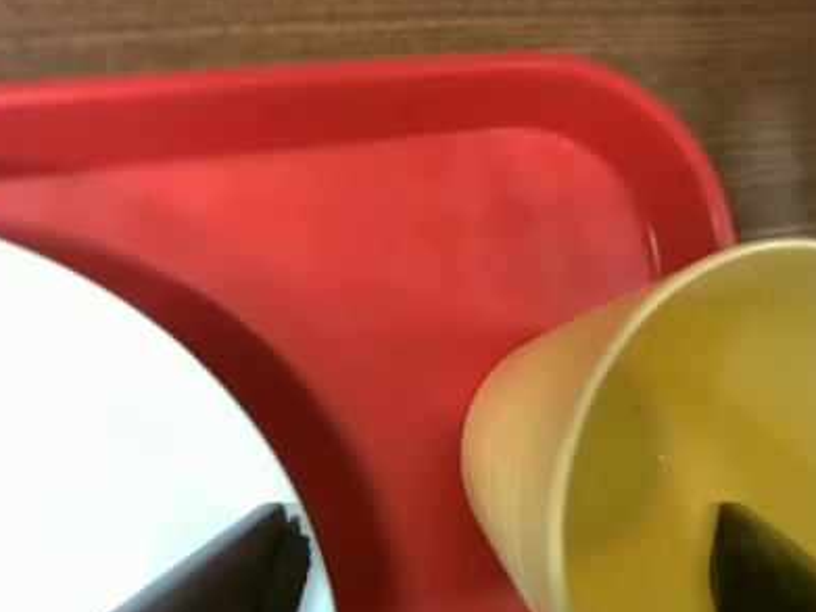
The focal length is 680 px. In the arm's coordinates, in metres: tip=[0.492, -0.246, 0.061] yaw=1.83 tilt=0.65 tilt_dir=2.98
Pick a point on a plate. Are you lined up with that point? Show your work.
Plate: at (28, 441)
Spot straight below the gripper: (501, 538)
Error right in the picture ≈ -0.078 m
Error up in the picture ≈ 0.009 m
Picture right, in the arm's axes = (cos(yaw), sin(yaw)) = (cos(1.83), sin(1.83)) = (-0.256, 0.967)
Picture up, in the arm's axes = (-sin(yaw), cos(yaw)) = (-0.967, -0.256)
Move = error right × picture right + error up × picture up = -0.078 × (-0.256, 0.967) + 0.009 × (-0.967, -0.256) = (0.011, -0.078) m
Goal = tip + move = (0.492, -0.246) + (0.011, -0.078) = (0.503, -0.324) m
Distance to move = √(0.011² + (-0.078)²) = 0.079 m
Lined up (within 0.02 m)? 0.079 ≥ 0.02, so no
